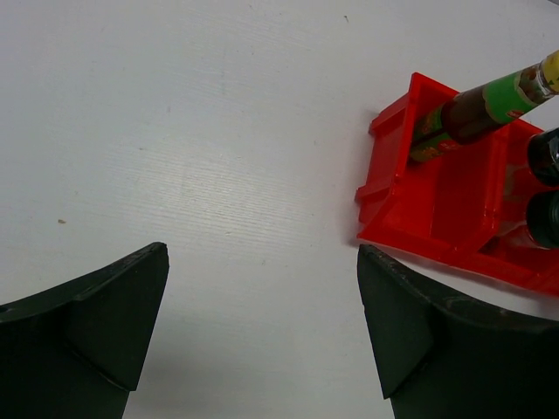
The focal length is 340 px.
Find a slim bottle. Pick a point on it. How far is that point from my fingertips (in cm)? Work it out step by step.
Where the fingertips would meet: pixel (260, 251), depth: about 14.9 cm
Slim bottle: pixel (482, 109), depth: about 31.1 cm
Ahead = object depth - fingertip depth = 31.1 - 14.9 = 16.2 cm
Right of the fingertips: about 19.7 cm
Down from the fingertips: about -11.1 cm
Straight-line distance = sqrt(ahead^2 + right^2 + down^2) = sqrt(16.2^2 + 19.7^2 + (-11.1)^2) = 27.8 cm
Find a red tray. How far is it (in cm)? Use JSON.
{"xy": [435, 209], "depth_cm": 42.6}
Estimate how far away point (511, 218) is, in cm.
37.8
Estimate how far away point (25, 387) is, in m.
0.068
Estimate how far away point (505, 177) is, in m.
0.393
